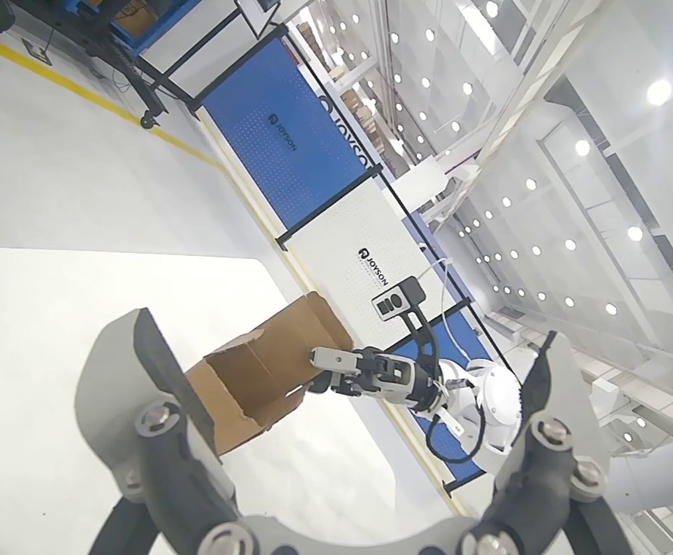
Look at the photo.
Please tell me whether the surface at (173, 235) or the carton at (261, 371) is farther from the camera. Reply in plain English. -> Comparing the carton at (261, 371) and the surface at (173, 235), the more distant object is the surface at (173, 235).
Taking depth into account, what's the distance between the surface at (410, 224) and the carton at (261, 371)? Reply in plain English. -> The distance from the surface at (410, 224) to the carton at (261, 371) is 292 cm.
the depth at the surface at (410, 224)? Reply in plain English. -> In camera coordinates, the surface at (410, 224) has a depth of 311 cm.
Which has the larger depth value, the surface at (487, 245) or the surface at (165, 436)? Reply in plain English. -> Seen from the camera, of the surface at (487, 245) and the surface at (165, 436) the further one is the surface at (487, 245).
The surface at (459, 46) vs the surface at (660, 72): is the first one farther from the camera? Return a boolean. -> True
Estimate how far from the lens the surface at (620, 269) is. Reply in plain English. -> The surface at (620, 269) sits 474 cm from the camera.
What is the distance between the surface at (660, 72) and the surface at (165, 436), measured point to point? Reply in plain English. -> The Euclidean distance from the surface at (660, 72) to the surface at (165, 436) measures 475 cm.
